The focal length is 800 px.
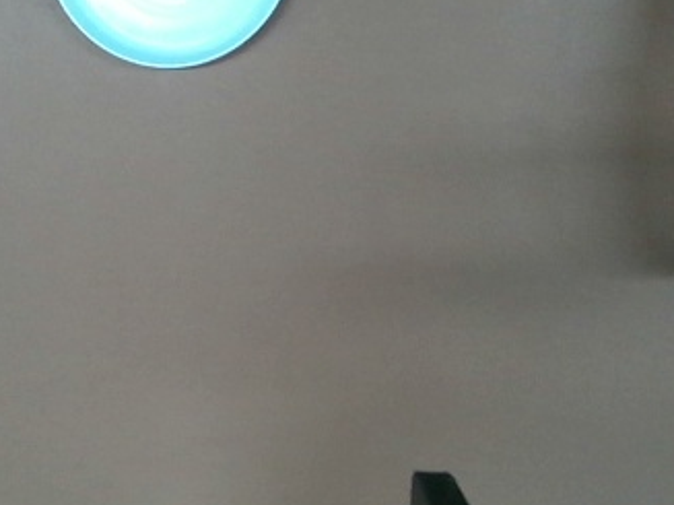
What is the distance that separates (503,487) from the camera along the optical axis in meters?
0.70

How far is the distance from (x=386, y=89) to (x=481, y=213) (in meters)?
0.12

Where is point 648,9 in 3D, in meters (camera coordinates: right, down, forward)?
(0.226, -0.180, 0.613)

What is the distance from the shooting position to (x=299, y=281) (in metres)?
0.65

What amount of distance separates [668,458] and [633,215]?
208 mm

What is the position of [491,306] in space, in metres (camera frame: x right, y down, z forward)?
(0.120, 0.042, 0.661)

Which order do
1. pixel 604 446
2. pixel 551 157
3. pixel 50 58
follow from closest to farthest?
1. pixel 50 58
2. pixel 551 157
3. pixel 604 446

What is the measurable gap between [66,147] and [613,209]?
427 mm

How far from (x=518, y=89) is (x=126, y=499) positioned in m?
0.47

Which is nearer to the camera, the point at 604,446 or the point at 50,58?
the point at 50,58

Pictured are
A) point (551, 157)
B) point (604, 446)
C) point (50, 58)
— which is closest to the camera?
point (50, 58)

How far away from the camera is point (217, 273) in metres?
0.64

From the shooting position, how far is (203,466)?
2.226 feet

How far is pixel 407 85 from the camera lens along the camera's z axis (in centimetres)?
61.4

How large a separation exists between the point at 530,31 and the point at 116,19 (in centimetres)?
31.0

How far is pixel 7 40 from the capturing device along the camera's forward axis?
583mm

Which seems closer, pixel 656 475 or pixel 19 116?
pixel 19 116

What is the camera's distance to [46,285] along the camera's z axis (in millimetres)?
632

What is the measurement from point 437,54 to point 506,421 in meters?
0.30

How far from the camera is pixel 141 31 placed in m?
0.58

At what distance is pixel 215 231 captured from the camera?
63.1 cm

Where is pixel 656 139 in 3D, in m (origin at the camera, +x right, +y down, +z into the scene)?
(0.238, -0.087, 0.637)

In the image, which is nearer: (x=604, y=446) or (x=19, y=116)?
(x=19, y=116)
